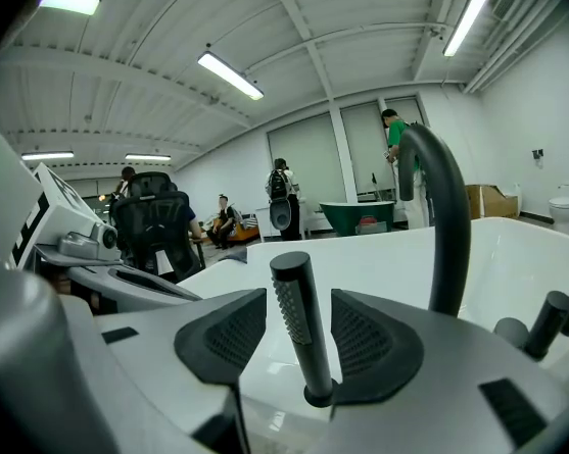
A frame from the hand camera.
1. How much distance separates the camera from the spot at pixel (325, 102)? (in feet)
8.5 ft
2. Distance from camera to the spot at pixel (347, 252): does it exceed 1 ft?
yes
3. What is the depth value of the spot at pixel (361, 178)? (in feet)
9.2 ft
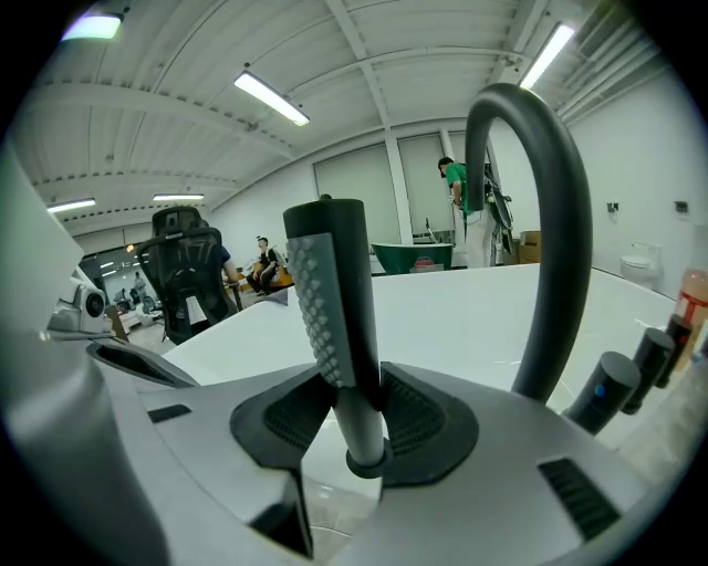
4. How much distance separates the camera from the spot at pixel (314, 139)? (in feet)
8.7 ft
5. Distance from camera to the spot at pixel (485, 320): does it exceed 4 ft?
no
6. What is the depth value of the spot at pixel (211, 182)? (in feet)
9.3 ft
